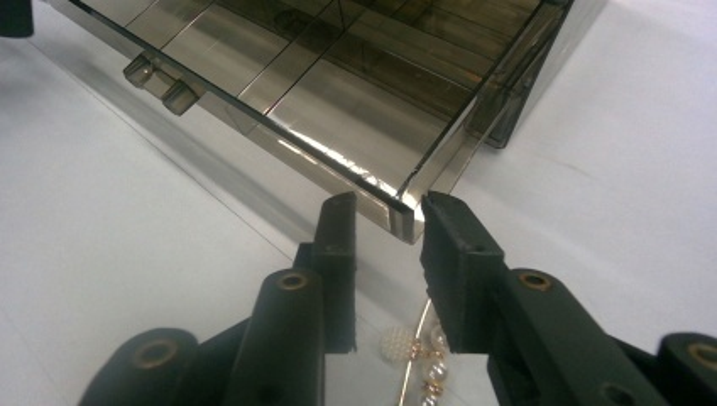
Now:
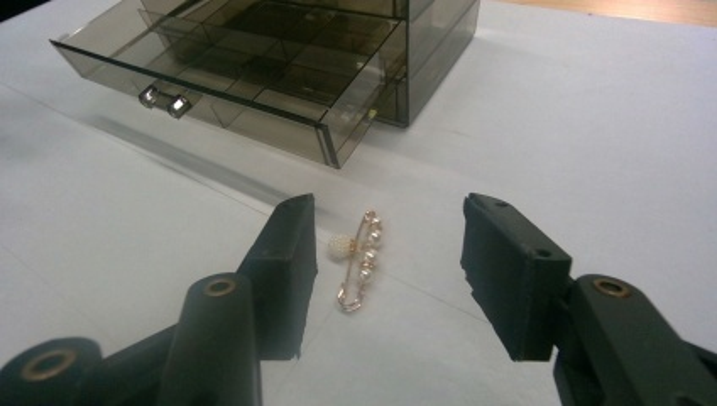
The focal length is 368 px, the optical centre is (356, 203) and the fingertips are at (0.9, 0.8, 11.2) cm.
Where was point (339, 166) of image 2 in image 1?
[412, 242]
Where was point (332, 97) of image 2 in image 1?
[396, 82]
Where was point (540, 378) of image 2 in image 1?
out of view
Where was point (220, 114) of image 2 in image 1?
[237, 119]
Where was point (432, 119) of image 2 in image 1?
[537, 137]
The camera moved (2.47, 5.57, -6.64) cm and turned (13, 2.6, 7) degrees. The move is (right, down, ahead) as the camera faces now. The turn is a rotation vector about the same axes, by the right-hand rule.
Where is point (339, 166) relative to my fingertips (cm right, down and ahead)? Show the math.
In image 1: (412, 242)
Lens distortion: small
Corrected for the turn = (412, 242) rotated by (-13, -2.6, -7) degrees = (407, 323)
Shift in y = 323 - 166 = 157 px
Pixels from centre = 323 - 203 = 120 px
Depth = (focal length · move down - pixels from centre · move ahead) / shift = (368 · 5.57 - 120 · (-6.64)) / 157 = (2049.76 - (-796.8)) / 157 = 2846.56 / 157 = 18.1 cm
Right of the camera = (x - centre x) · depth / focal length = (339 - 356) · 18.1 / 368 = -0.8 cm
Down from the camera = (y - centre y) · depth / focal length = (166 - 203) · 18.1 / 368 = -1.8 cm
Offset = (right, down, depth) - fingertips = (-0.8, -1.8, 18.1) - (0.9, 0.8, 11.2) = (-1.7, -2.6, 6.9) cm
Between the fingers? no
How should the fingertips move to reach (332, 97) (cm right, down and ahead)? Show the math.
In image 1: (396, 82)
Lens distortion: small
Corrected for the turn = (396, 82) rotated by (-13, -2.6, -7) degrees = (368, 167)
Shift in y = 167 - 97 = 70 px
Pixels from centre = 167 - 203 = -36 px
Depth = (focal length · move down - pixels from centre · move ahead) / shift = (368 · 5.57 - (-36) · (-6.64)) / 70 = (2049.76 - 239.04) / 70 = 1810.72 / 70 = 25.9 cm
Right of the camera = (x - centre x) · depth / focal length = (332 - 356) · 25.9 / 368 = -1.7 cm
Down from the camera = (y - centre y) · depth / focal length = (97 - 203) · 25.9 / 368 = -7.5 cm
Offset = (right, down, depth) - fingertips = (-1.7, -7.5, 25.9) - (0.9, 0.8, 11.2) = (-2.6, -8.3, 14.7) cm
Between the fingers? no
